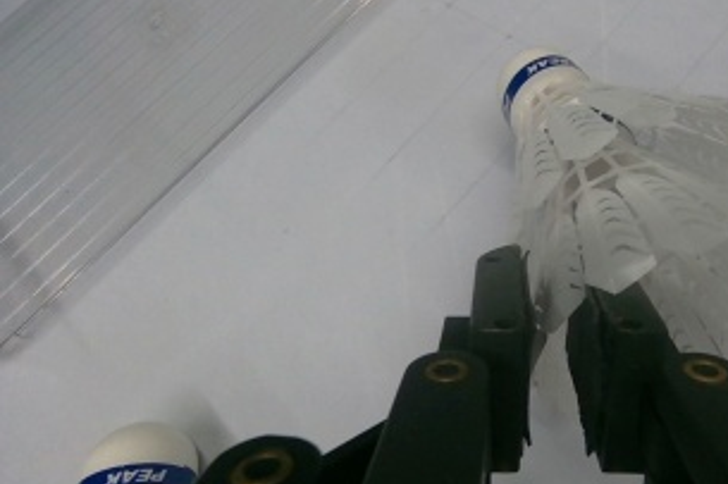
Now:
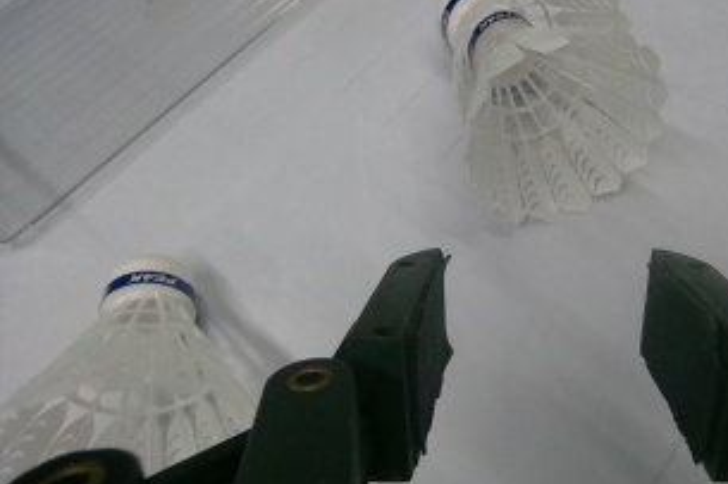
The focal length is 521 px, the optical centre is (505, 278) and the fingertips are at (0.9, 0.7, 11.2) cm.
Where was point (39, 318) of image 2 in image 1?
[21, 461]
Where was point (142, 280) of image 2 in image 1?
[121, 482]
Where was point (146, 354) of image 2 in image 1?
out of view
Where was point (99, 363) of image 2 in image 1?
out of view
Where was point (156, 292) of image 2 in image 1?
out of view
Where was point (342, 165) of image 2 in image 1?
[376, 284]
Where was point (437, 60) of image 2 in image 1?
[499, 138]
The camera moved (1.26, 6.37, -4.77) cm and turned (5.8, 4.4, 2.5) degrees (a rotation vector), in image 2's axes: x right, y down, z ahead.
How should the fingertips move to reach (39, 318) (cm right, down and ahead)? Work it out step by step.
In image 1: (21, 461)
Lens distortion: small
Corrected for the turn = (21, 461) rotated by (-5.8, -4.4, -2.5) degrees = (-74, 566)
Parallax in y = 566 - 318 = 248 px
Pixels from centre = 566 - 278 = 288 px
Depth = (focal length * move down - pixels from centre * move ahead) / parallax = (521 * 6.37 - 288 * (-4.77)) / 248 = (3318.77 - (-1373.76)) / 248 = 4692.53 / 248 = 18.9 cm
Right of the camera ≈ -17.1 cm
Down from the camera ≈ 1.5 cm
Offset = (right, down, depth) - fingertips = (-17.1, 1.5, 18.9) - (0.9, 0.7, 11.2) = (-18.0, 0.8, 7.7) cm
If I closed now, would that point be between the fingertips? no
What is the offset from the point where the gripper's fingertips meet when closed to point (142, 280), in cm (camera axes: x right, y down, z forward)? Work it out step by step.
In image 1: (121, 482)
Lens distortion: small
Corrected for the turn = (121, 482) rotated by (-5.8, -4.4, -2.5) degrees = (45, 581)
Parallax in y = 581 - 280 = 301 px
Pixels from centre = 581 - 278 = 303 px
Depth = (focal length * move down - pixels from centre * move ahead) / parallax = (521 * 6.37 - 303 * (-4.77)) / 301 = (3318.77 - (-1445.31)) / 301 = 4764.08 / 301 = 15.8 cm
Right of the camera = (x - centre x) * depth / focal length = (142 - 505) * 15.8 / 521 = -11.0 cm
Down from the camera = (y - centre y) * depth / focal length = (280 - 278) * 15.8 / 521 = 0.1 cm
Offset = (right, down, depth) - fingertips = (-11.0, 0.1, 15.8) - (0.9, 0.7, 11.2) = (-11.9, -0.6, 4.6) cm
If I closed now, would that point be between the fingertips? no
